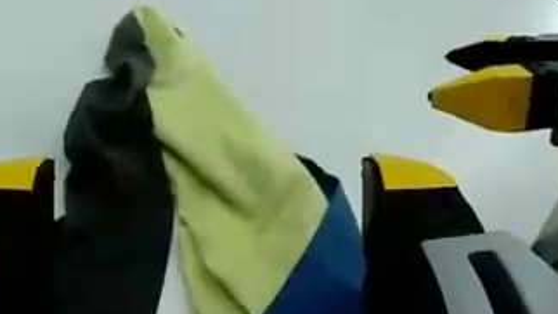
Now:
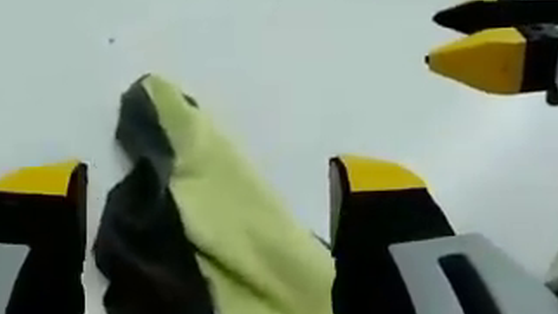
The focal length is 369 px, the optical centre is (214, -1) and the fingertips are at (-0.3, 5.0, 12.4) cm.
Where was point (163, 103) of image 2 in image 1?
[150, 26]
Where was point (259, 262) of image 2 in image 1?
[228, 168]
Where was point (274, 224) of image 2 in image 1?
[249, 135]
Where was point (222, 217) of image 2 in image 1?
[196, 124]
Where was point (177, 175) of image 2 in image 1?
[155, 86]
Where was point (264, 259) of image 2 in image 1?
[234, 165]
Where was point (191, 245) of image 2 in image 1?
[159, 142]
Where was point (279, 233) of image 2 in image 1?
[253, 143]
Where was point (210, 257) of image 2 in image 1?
[178, 156]
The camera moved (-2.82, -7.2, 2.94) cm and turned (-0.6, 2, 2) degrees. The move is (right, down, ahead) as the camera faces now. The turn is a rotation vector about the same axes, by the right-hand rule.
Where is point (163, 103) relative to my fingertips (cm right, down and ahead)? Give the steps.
Match in image 1: (150, 26)
Lens distortion: small
Corrected for the turn = (150, 26) rotated by (0.6, -2, -2) degrees = (138, 25)
Disparity in y = 25 - 103 = -78 px
Pixels from centre = 25 - (-1) = 26 px
Depth = (focal length * move down - pixels from centre * move ahead) / disparity = (369 * (-7.2) - 26 * 2.94) / (-78) = (-2656.8 - 76.44) / (-78) = -2733.24 / (-78) = 35.0 cm
Right of the camera: about -5.0 cm
Down from the camera: about 10.2 cm
Offset = (right, down, depth) - fingertips = (-5.0, 10.2, 35.0) - (-0.3, 5.0, 12.4) = (-4.7, 5.2, 22.6) cm
If I closed now, would that point be between the fingertips? no
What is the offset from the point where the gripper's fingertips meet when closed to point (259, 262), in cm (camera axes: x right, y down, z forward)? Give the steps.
Match in image 1: (228, 168)
Lens distortion: too large to triangulate
Estimated depth: about 20.1 cm
Right of the camera: about 3.0 cm
Down from the camera: about 17.7 cm
Offset = (right, down, depth) - fingertips = (3.0, 17.7, 20.1) - (-0.3, 5.0, 12.4) = (3.3, 12.7, 7.7) cm
If I closed now, would that point be between the fingertips? no
